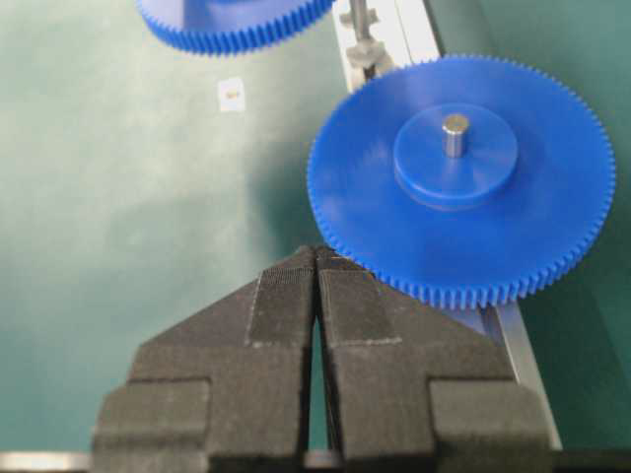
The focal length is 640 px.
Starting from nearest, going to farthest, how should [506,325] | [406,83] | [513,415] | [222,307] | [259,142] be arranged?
[513,415] < [222,307] < [506,325] < [406,83] < [259,142]

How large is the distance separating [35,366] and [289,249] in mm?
157

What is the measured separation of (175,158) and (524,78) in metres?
0.221

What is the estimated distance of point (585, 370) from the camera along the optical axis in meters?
0.311

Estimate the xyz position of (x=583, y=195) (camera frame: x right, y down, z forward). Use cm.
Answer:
(13.0, -2.4, 30.6)

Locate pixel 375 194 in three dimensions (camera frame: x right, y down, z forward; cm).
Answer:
(3.3, -2.6, 32.8)

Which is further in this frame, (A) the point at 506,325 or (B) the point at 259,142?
(B) the point at 259,142

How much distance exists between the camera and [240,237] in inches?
15.00

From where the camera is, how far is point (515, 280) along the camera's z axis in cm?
29.2

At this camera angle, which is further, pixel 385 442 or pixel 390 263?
pixel 390 263

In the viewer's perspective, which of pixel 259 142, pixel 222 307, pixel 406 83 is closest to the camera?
pixel 222 307

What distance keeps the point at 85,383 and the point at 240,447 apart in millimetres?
299

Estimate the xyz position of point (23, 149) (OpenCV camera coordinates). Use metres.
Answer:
(-0.204, -0.068, 0.453)

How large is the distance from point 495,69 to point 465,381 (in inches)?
12.09

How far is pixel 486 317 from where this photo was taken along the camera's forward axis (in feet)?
1.031

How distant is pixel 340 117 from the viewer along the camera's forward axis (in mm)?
358

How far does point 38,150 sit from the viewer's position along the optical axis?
0.449 metres

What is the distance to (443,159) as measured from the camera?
31.9 cm

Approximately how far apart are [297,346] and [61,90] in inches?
17.45

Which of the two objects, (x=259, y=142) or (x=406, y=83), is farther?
(x=259, y=142)

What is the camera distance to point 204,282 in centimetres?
36.9

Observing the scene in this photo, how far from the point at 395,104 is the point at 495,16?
0.138 m

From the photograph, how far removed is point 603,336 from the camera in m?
0.318
